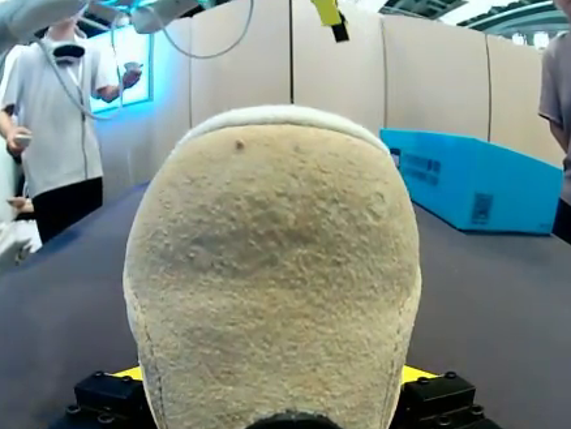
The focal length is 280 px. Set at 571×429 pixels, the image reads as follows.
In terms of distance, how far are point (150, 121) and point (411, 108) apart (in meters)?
1.83

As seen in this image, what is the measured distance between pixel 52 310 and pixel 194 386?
0.22 meters

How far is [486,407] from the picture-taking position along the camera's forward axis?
0.09 meters

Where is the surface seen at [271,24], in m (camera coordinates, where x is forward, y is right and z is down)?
(1.402, -0.070, -1.192)

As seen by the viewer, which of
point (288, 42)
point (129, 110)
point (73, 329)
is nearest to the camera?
point (73, 329)

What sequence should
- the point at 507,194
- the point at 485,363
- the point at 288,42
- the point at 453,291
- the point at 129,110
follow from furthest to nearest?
1. the point at 129,110
2. the point at 288,42
3. the point at 507,194
4. the point at 453,291
5. the point at 485,363

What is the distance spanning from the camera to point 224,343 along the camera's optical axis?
4.8 centimetres

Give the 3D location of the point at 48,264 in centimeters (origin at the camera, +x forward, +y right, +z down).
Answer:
(24.4, -29.4, 4.6)

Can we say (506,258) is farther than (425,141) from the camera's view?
No

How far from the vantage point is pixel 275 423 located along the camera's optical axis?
0.139 feet

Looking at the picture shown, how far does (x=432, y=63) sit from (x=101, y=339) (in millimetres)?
2163

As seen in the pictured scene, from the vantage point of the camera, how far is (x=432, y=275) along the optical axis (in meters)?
0.23

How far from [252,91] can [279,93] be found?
17.7 cm

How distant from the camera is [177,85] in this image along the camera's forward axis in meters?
1.72

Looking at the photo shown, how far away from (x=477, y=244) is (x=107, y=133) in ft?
7.05

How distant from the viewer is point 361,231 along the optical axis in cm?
5.4

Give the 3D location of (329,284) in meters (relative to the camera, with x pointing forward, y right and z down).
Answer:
(0.051, 0.008, 0.013)

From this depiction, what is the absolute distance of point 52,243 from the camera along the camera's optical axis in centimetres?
31.0

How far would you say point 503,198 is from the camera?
34.0 cm

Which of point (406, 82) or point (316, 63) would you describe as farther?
point (406, 82)

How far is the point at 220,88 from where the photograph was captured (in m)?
1.64

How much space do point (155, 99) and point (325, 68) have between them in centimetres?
118.3

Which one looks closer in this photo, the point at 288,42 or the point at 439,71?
the point at 288,42
